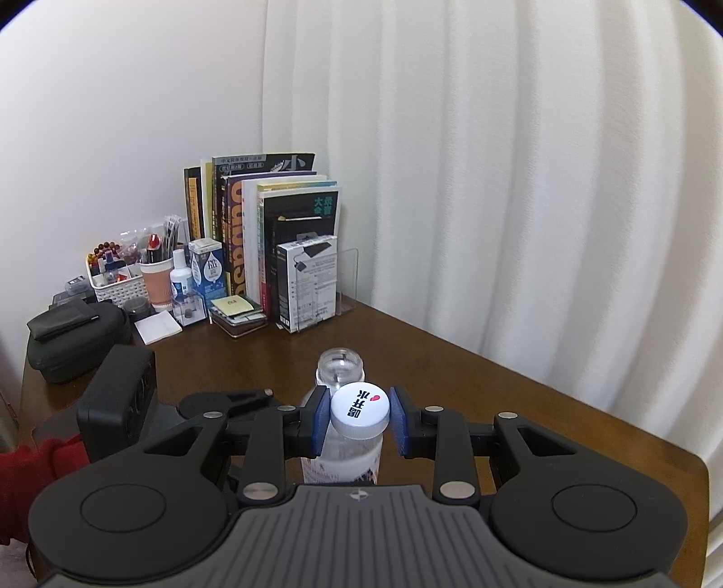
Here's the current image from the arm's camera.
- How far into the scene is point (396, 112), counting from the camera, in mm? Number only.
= 511
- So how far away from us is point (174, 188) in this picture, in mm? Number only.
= 703
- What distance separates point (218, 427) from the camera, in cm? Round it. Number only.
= 8
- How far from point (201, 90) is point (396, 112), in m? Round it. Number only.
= 0.52
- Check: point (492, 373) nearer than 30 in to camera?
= Yes
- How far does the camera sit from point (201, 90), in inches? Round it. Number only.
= 25
